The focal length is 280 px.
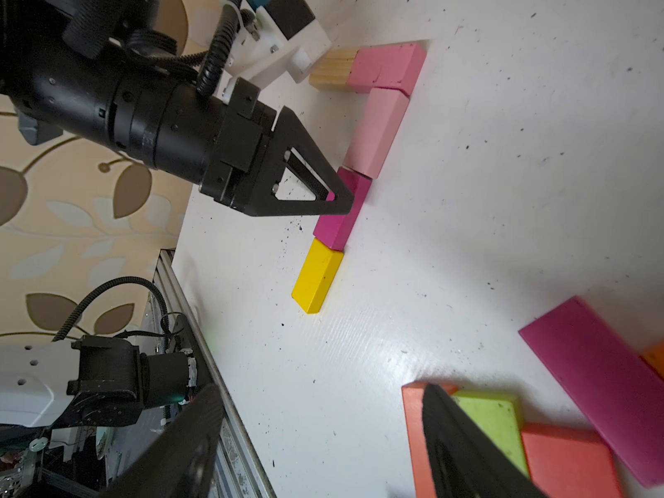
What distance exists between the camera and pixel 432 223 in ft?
0.611

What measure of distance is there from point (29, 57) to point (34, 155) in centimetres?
42.8

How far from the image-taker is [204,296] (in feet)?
1.334

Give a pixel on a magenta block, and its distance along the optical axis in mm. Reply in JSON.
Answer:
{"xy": [338, 225], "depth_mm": 224}

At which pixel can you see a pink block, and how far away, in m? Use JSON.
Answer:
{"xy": [396, 65], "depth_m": 0.204}

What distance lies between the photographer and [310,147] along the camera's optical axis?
18.7cm

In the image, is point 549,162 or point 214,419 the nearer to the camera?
point 214,419

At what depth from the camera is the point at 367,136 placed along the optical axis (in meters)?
0.216

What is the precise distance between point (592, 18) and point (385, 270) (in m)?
0.164

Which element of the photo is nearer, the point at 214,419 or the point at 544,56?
the point at 214,419

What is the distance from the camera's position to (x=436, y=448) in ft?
0.303

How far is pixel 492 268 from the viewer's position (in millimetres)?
160

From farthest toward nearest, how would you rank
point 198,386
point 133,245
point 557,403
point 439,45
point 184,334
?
point 133,245 > point 184,334 > point 198,386 > point 439,45 > point 557,403

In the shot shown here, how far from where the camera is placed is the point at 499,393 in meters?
0.151

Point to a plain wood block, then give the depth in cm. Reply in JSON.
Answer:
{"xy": [334, 69], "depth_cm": 25.2}

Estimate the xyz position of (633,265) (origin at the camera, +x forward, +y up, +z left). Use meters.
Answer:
(0.125, -0.007, -0.128)

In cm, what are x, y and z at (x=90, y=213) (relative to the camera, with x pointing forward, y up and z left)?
(50.8, 6.3, 46.4)

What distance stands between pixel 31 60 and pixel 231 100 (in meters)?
0.111

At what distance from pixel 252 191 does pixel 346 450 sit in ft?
0.617

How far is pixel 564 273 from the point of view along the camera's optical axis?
140mm
